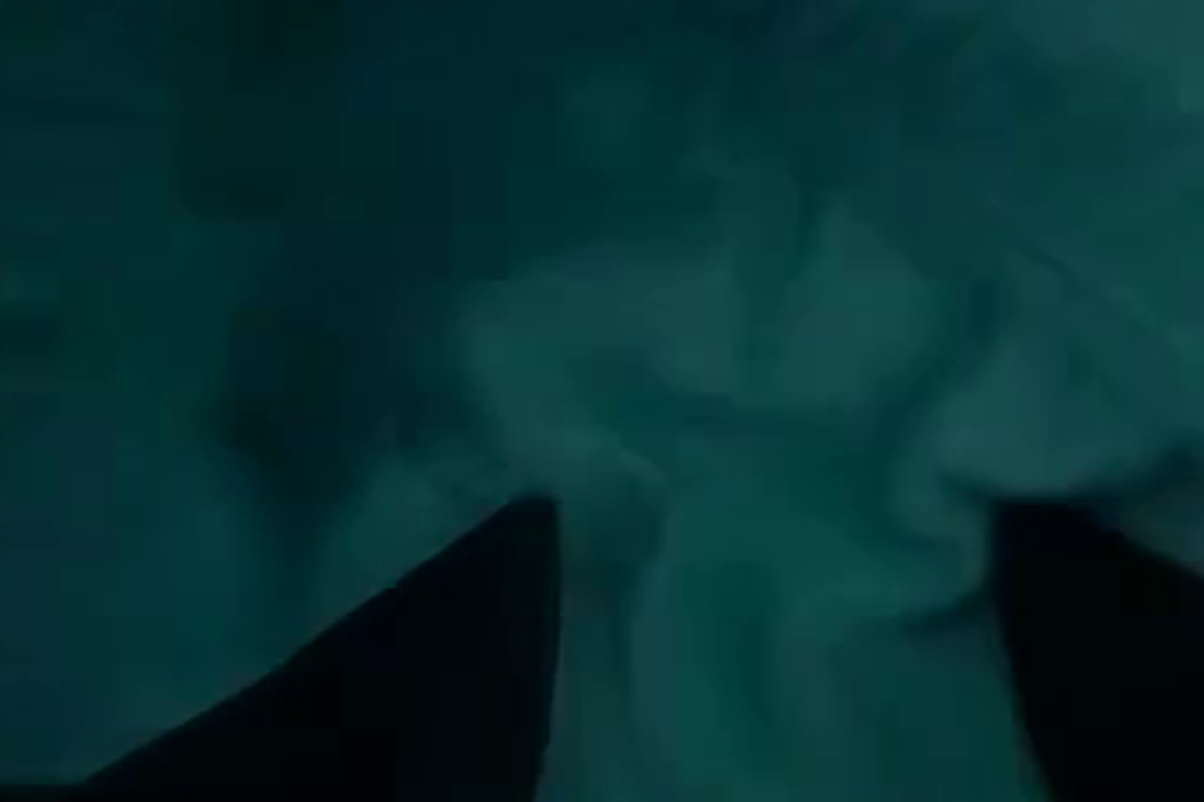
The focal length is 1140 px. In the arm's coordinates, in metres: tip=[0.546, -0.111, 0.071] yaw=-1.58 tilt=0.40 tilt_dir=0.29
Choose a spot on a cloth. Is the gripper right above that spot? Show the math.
Cloth: at (761, 478)
Spot straight below the gripper: (795, 537)
Offset right in the image ≈ -0.004 m
Offset up in the image ≈ 0.006 m
Image right, in the arm's axes = (cos(yaw), sin(yaw)) = (cos(-1.58), sin(-1.58)) = (-0.009, -1.000)
Image up, in the arm's axes = (-sin(yaw), cos(yaw)) = (1.000, -0.009)
Move = offset right × image right + offset up × image up = -0.004 × (-0.009, -1.000) + 0.006 × (1.000, -0.009) = (0.006, 0.004) m
New position = tip + move = (0.546, -0.111) + (0.006, 0.004) = (0.552, -0.107) m
Distance to move = √(0.006² + 0.004²) = 0.007 m
Lined up (within 0.02 m)? 0.007 < 0.02, so yes
